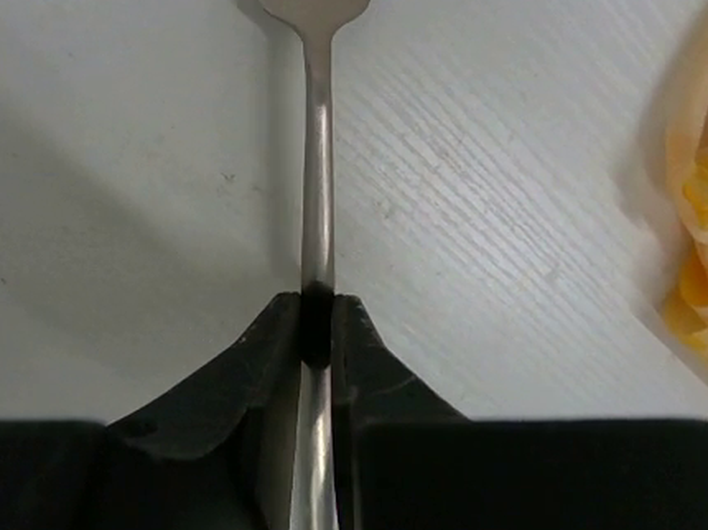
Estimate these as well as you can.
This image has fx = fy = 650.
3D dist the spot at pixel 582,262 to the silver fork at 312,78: 8.9 centimeters.
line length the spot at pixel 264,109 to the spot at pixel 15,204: 5.9 centimeters.
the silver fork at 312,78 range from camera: 14.3 centimeters.
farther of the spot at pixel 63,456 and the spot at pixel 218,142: The spot at pixel 218,142.
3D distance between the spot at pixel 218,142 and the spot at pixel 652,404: 14.5 centimeters.
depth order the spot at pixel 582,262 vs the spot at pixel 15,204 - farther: The spot at pixel 582,262.
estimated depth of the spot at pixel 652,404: 19.2 centimeters.
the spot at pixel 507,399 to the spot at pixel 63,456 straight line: 16.0 centimeters.
